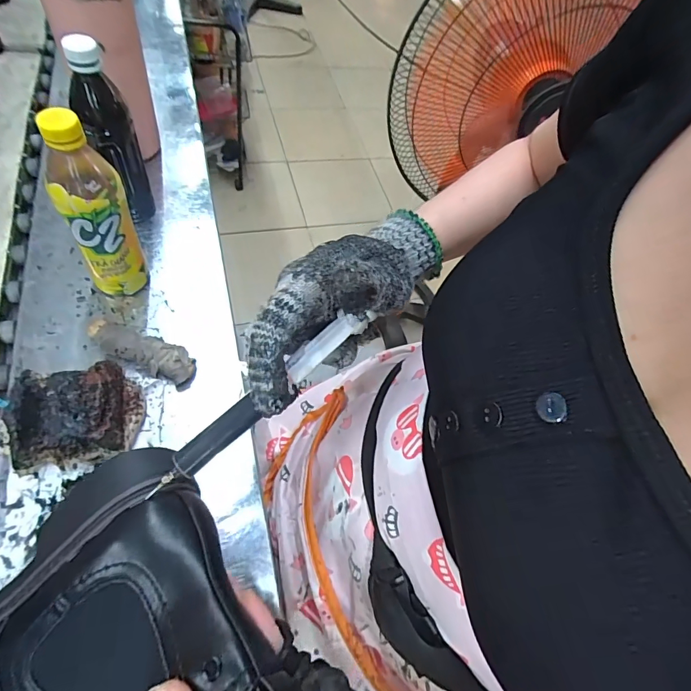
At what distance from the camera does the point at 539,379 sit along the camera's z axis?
162mm

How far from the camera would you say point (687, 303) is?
0.468 feet

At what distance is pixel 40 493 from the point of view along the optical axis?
1.213 ft

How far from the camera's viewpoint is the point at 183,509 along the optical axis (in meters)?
0.250

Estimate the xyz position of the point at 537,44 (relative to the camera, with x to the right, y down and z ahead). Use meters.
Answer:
(0.284, -0.446, 0.565)

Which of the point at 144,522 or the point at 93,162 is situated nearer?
the point at 144,522

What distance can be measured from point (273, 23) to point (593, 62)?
8.940 feet

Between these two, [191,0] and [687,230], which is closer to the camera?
[687,230]

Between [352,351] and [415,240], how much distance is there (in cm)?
9.1

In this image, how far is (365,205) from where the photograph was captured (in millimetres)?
1820

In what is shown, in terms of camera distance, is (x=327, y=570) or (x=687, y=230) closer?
(x=687, y=230)

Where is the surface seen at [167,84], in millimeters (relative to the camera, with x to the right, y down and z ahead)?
(-321, -470, 673)

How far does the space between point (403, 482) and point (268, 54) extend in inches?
97.01

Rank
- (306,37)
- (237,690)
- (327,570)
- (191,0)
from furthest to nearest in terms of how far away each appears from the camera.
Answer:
(306,37) → (191,0) → (327,570) → (237,690)

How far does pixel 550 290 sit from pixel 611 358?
3.7cm

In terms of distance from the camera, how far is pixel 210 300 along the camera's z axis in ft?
1.664

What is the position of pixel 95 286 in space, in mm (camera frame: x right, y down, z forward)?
(-300, -73, 470)

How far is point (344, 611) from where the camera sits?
12.62 inches

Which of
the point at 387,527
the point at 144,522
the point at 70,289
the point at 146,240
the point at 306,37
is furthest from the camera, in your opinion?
the point at 306,37

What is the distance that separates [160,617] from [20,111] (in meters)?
0.778

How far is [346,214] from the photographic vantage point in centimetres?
177.6

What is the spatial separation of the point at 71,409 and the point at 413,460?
288mm

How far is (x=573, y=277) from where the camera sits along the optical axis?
0.547ft
